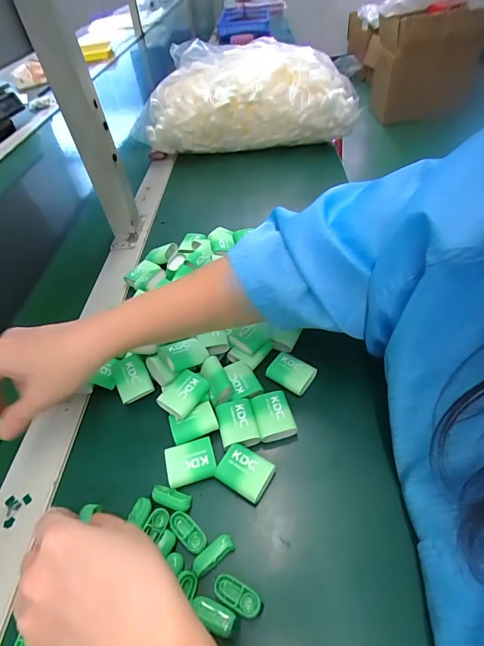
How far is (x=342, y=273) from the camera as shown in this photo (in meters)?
0.278

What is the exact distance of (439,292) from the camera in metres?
0.221

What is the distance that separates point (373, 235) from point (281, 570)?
11.03 inches

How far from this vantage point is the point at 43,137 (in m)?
1.053

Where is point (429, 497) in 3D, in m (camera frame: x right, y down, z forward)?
(0.133, 0.124, 0.248)

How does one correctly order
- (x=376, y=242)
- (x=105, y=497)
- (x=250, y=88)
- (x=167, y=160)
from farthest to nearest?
(x=167, y=160) → (x=250, y=88) → (x=105, y=497) → (x=376, y=242)

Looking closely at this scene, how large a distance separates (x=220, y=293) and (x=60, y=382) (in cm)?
14.3

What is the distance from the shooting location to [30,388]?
267mm

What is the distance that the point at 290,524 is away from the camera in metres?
0.306

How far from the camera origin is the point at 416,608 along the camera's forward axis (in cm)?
25.7

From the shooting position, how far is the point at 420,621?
252 millimetres

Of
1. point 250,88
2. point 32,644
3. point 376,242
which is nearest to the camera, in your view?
point 32,644

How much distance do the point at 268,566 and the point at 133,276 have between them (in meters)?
0.366

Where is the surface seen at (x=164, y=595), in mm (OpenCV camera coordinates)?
(-43, 151, 194)

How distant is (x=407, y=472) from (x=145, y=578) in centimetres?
19.9

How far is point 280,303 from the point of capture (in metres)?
0.302

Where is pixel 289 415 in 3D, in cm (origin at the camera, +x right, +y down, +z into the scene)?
(4.4, 8.6, 32.6)

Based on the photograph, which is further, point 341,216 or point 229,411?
point 229,411

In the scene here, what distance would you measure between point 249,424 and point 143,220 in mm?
420

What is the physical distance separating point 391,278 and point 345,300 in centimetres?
3.9

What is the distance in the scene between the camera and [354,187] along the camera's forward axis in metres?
0.315

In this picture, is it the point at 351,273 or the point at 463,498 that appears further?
the point at 351,273
